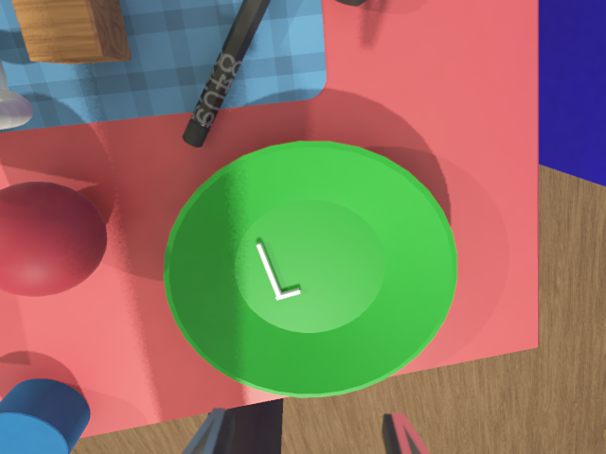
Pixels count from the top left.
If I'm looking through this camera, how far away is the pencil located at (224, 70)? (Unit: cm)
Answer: ~17 cm
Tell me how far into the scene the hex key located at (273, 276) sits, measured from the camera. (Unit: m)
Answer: ~0.21 m
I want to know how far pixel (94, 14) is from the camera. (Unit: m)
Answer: ~0.14 m
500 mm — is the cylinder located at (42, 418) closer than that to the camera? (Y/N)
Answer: Y
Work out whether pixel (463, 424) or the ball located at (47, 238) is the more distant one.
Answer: Pixel (463, 424)
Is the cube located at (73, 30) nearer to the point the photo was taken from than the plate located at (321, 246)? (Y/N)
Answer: Y
